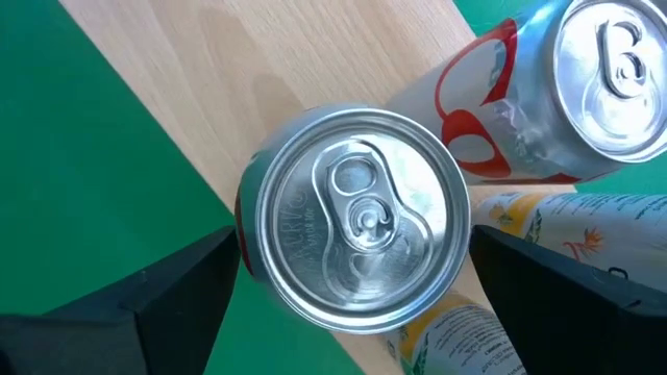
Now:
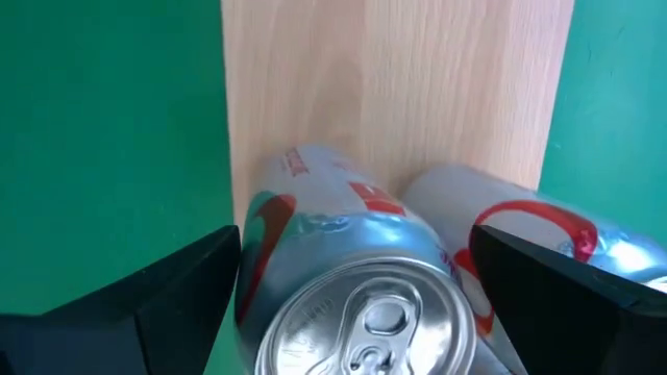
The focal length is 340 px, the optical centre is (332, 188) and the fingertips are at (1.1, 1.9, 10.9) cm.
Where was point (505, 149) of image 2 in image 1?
[437, 48]
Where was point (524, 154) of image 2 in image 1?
[453, 39]
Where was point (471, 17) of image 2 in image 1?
out of view
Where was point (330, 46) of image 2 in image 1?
[243, 73]
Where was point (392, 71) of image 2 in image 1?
[302, 59]
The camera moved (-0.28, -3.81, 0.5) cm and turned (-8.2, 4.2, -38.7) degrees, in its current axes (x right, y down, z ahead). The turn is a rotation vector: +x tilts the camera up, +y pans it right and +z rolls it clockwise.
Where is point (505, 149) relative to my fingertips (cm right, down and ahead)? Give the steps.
Match in image 1: (437, 48)
Lens distortion: small
Without the rotation = (437, 48) rotated by (8.2, -4.2, 38.7) degrees = (498, 90)
Shift in y = 90 - 149 = -59 px
Pixels from centre = 90 - 188 = -98 px
Depth = (focal length * move down - pixels from centre * move ahead) / shift = (340 * (-3.81) - (-98) * 0.5) / (-59) = (-1295.4 - (-49)) / (-59) = -1246.4 / (-59) = 21.1 cm
Right of the camera = (x - centre x) * depth / focal length = (505 - 332) * 21.1 / 340 = 10.7 cm
Down from the camera = (y - centre y) * depth / focal length = (149 - 188) * 21.1 / 340 = -2.4 cm
From the fingertips = (right, down, depth) - fingertips = (10.7, -2.4, 21.1) - (1.1, 1.9, 10.9) = (9.6, -4.3, 10.2) cm
If I closed now, would that point be between the fingertips? no
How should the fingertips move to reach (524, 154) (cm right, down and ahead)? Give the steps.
Match in image 1: (453, 39)
Lens distortion: small
Without the rotation = (453, 39) rotated by (8.2, -4.2, 38.7) degrees = (516, 93)
Shift in y = 93 - 154 = -61 px
Pixels from centre = 93 - 188 = -95 px
Depth = (focal length * move down - pixels from centre * move ahead) / shift = (340 * (-3.81) - (-95) * 0.5) / (-61) = (-1295.4 - (-47.5)) / (-61) = -1247.9 / (-61) = 20.5 cm
Right of the camera = (x - centre x) * depth / focal length = (524 - 332) * 20.5 / 340 = 11.6 cm
Down from the camera = (y - centre y) * depth / focal length = (154 - 188) * 20.5 / 340 = -2.0 cm
From the fingertips = (right, down, depth) - fingertips = (11.6, -2.0, 20.5) - (1.1, 1.9, 10.9) = (10.5, -3.9, 9.6) cm
If I closed now, would that point be between the fingertips? no
